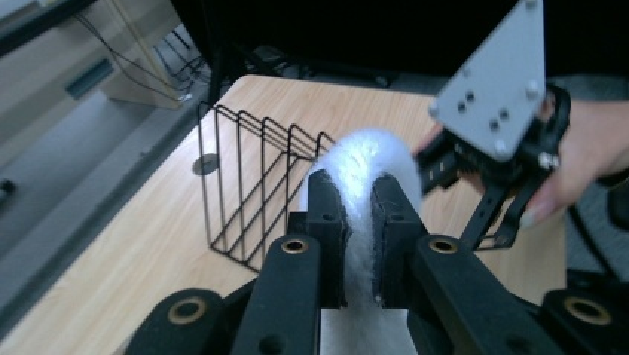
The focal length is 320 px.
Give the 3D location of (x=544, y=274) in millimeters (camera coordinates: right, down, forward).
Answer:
(246, 103, 342)

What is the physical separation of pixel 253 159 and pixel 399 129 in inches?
9.54

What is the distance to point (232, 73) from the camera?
156.1 cm

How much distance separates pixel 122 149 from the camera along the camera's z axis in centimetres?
156.9

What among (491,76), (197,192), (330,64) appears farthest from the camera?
(330,64)

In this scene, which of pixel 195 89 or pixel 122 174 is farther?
pixel 195 89

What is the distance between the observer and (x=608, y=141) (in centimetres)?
20.9

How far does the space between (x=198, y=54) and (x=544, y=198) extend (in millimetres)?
2224

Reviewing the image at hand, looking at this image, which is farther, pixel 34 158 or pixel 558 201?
pixel 34 158

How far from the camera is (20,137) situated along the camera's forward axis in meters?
1.148

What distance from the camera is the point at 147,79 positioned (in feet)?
5.195

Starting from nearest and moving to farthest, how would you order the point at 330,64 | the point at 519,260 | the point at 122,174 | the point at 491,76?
the point at 491,76 → the point at 519,260 → the point at 122,174 → the point at 330,64

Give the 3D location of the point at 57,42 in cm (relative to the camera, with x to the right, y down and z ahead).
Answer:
(-95.0, -50.0, 117.6)

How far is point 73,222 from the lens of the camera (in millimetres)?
1327

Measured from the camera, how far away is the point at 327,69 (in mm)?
1646

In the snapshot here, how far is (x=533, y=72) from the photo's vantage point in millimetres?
174

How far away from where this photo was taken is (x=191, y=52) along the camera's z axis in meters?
2.087

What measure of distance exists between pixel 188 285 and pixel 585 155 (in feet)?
1.379

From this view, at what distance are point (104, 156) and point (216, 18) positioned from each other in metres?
0.865

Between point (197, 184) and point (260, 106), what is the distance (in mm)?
200

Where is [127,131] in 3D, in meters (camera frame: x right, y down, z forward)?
(-0.970, -0.239, 1.656)

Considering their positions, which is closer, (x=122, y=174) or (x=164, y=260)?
(x=164, y=260)

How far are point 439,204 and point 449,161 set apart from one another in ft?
0.639
